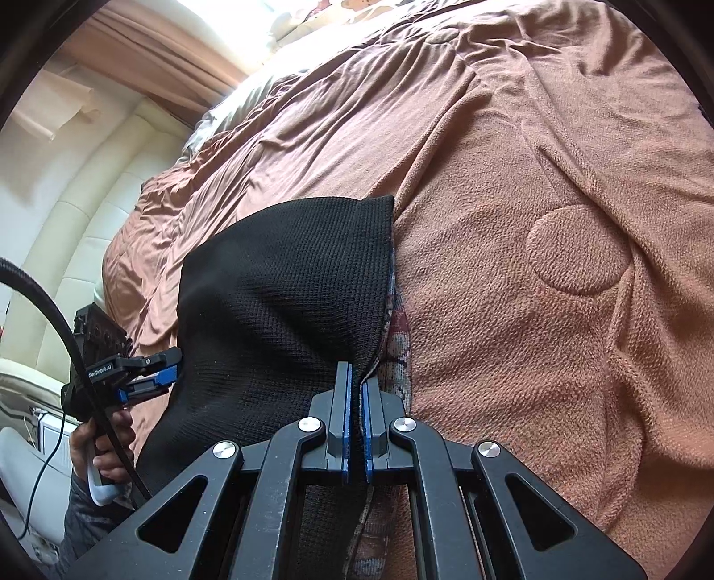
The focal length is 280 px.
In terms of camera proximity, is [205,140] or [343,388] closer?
[343,388]

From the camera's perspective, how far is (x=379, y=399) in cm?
9.7

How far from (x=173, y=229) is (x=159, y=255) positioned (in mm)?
94

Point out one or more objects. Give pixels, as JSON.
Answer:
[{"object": "pants", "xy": [286, 285]}]

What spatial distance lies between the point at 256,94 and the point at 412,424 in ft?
3.678

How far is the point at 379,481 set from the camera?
0.069m

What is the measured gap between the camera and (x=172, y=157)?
119.6 cm

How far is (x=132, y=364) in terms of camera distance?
20.3 cm

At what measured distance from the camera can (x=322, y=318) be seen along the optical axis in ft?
0.465

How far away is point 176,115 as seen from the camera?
45.52 inches

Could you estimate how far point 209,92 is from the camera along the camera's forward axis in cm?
107.1

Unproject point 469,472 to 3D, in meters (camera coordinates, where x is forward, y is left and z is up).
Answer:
(0.063, -0.033, -0.049)

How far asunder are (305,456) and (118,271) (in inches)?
40.83

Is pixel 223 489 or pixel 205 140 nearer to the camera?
pixel 223 489

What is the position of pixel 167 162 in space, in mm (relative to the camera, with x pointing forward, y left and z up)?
(1162, 1076, 790)

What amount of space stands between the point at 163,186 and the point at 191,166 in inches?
5.72

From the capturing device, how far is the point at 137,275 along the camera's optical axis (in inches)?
26.84

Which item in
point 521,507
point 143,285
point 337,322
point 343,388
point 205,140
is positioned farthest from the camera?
point 205,140
